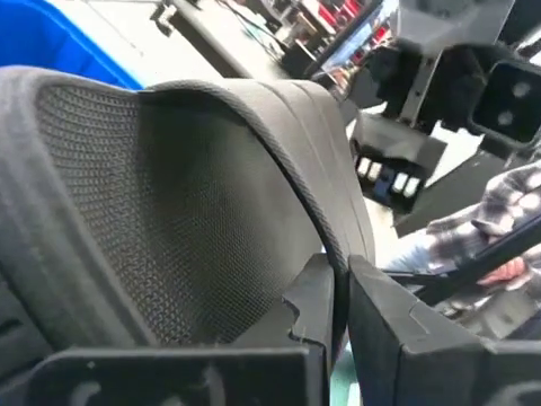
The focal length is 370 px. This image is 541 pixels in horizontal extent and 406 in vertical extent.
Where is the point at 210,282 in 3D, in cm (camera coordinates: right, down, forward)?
(-2.2, 2.9, 13.6)

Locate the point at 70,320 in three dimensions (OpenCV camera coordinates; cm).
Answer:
(-4.2, 2.5, 7.9)

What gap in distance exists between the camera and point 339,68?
1052 millimetres

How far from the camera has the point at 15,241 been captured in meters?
0.078

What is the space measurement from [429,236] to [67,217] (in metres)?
1.273

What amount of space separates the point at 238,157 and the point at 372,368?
0.106 meters

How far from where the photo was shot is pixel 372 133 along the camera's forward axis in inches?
9.86

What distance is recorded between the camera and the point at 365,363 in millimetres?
75

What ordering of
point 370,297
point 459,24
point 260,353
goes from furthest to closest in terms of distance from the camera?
point 459,24, point 370,297, point 260,353

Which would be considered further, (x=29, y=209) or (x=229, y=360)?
(x=29, y=209)

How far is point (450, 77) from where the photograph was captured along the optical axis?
240mm

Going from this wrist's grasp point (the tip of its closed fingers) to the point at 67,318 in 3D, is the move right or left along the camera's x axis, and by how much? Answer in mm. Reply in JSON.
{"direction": "left", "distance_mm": 62}

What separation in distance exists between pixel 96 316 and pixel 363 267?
0.207 ft

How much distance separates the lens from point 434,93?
0.245 metres

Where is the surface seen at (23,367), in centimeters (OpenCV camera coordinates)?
(-4.9, 3.3, 7.6)

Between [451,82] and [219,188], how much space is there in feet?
0.613

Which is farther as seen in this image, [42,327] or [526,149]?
[526,149]

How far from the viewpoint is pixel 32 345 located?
7.7cm

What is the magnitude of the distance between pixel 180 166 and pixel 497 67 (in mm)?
219

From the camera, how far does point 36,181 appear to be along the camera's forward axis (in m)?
0.084

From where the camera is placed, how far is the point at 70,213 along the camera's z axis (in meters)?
0.087

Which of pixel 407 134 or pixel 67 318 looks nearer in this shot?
pixel 67 318

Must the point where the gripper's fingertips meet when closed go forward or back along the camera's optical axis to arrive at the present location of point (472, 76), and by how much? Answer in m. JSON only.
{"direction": "forward", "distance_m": 0.127}

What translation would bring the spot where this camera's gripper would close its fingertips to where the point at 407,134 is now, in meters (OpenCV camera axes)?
(0.075, -0.067, 0.137)

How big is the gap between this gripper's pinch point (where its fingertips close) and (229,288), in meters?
0.050

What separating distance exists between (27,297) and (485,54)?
10.75 inches

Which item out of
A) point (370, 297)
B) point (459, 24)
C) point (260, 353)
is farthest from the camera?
point (459, 24)
